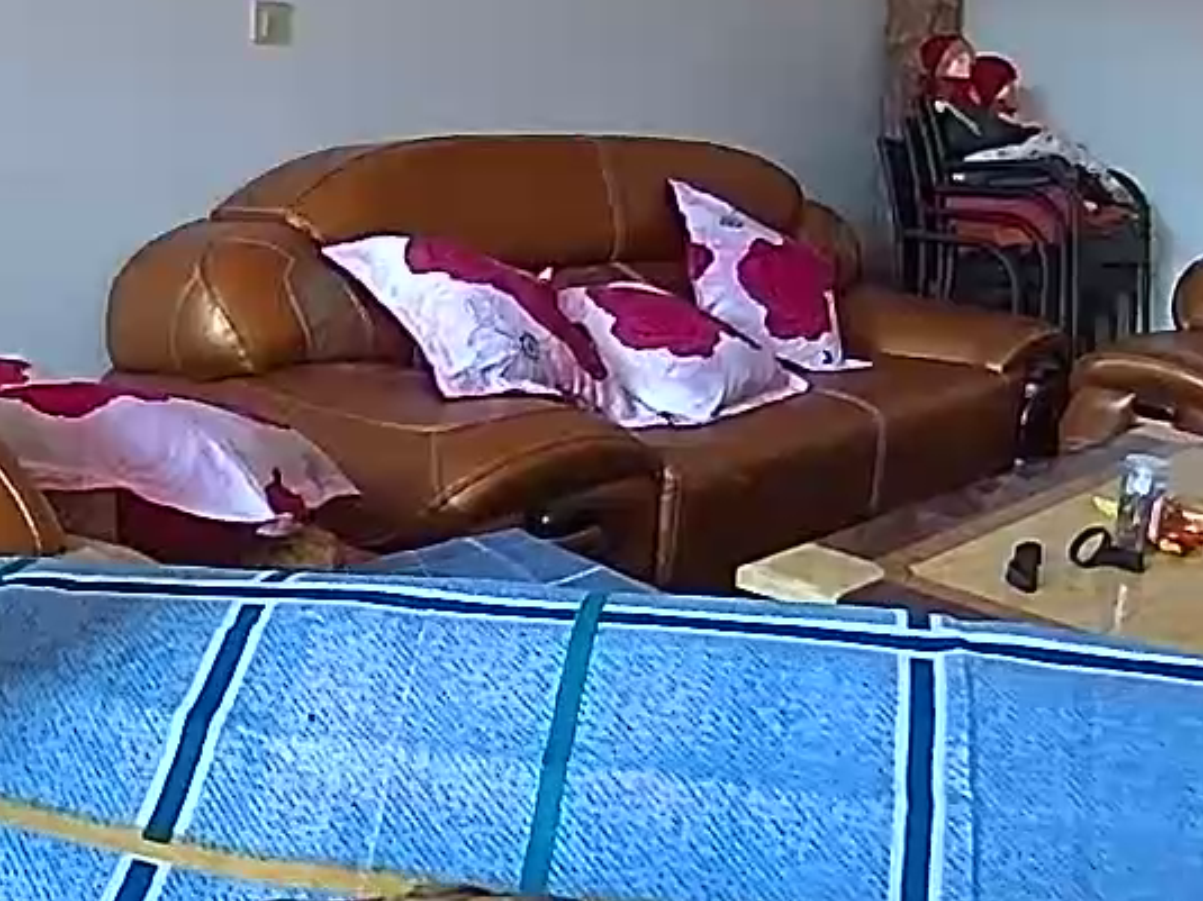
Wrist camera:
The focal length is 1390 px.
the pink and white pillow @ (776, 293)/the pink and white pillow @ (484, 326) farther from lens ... The pink and white pillow @ (776, 293)
